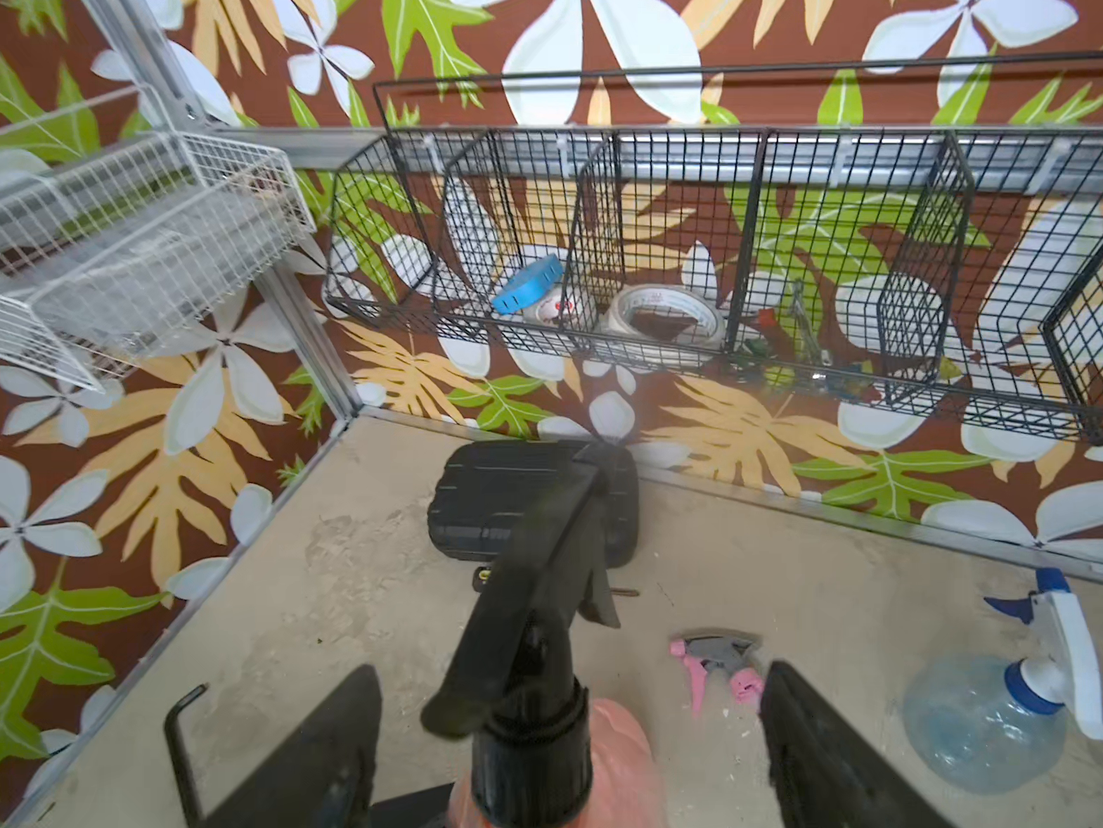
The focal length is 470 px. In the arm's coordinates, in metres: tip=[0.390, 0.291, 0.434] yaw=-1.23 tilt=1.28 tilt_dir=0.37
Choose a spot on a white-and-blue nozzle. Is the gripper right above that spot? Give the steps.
White-and-blue nozzle: at (1064, 658)
Going straight down, the gripper lands at: (582, 734)
Offset right in the picture ≈ 0.289 m
Offset up in the picture ≈ 0.091 m
Picture right, in the arm's axes = (cos(yaw), sin(yaw)) = (cos(-1.23), sin(-1.23)) = (0.334, -0.942)
Picture up, in the arm's axes = (-sin(yaw), cos(yaw)) = (0.942, 0.334)
Move = offset right · picture right + offset up · picture up = 0.289 · (0.334, -0.942) + 0.091 · (0.942, 0.334) = (0.182, -0.242) m
Target = tip + move = (0.390, 0.291) + (0.182, -0.242) = (0.572, 0.049) m
Distance to move = √(0.182² + (-0.242)²) = 0.303 m
Lined up (within 0.02 m)? 0.303 ≥ 0.02, so no
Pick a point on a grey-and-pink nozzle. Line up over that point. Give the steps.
Grey-and-pink nozzle: at (717, 658)
Going straight down, the gripper lands at: (582, 734)
Offset right in the picture ≈ 0.102 m
Offset up in the picture ≈ 0.160 m
Picture right, in the arm's axes = (cos(yaw), sin(yaw)) = (cos(-1.23), sin(-1.23)) = (0.334, -0.942)
Picture up, in the arm's axes = (-sin(yaw), cos(yaw)) = (0.942, 0.334)
Move = offset right · picture right + offset up · picture up = 0.102 · (0.334, -0.942) + 0.160 · (0.942, 0.334) = (0.185, -0.043) m
Target = tip + move = (0.390, 0.291) + (0.185, -0.043) = (0.575, 0.248) m
Distance to move = √(0.185² + (-0.043)²) = 0.190 m
Already lined up (within 0.02 m)? 0.190 ≥ 0.02, so no
